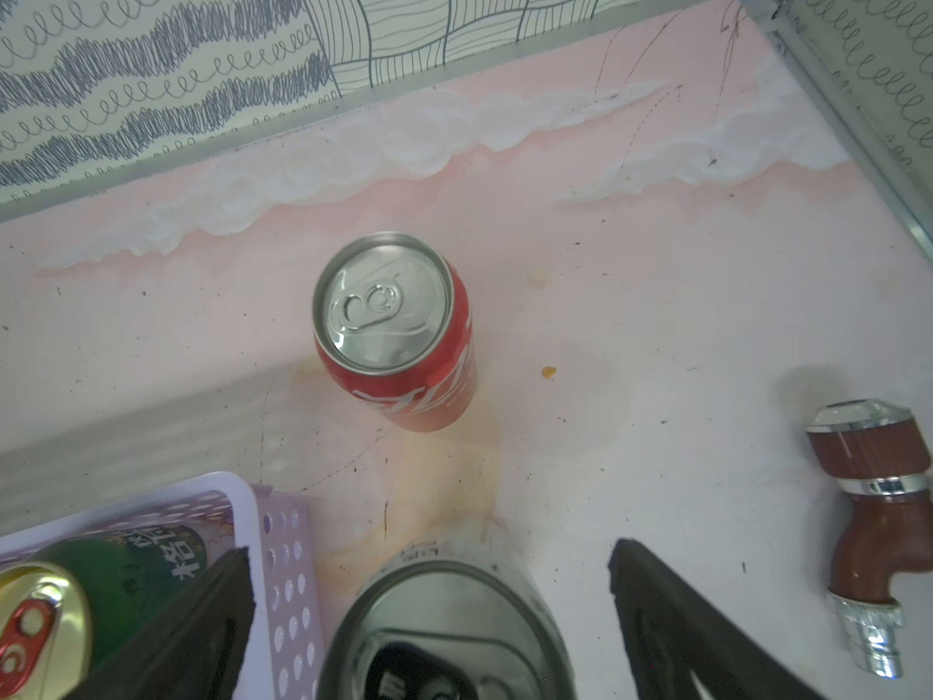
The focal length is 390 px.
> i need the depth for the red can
145mm
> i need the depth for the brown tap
180mm
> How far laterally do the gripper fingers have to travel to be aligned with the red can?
14mm to the left
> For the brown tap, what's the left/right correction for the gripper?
201mm to the right
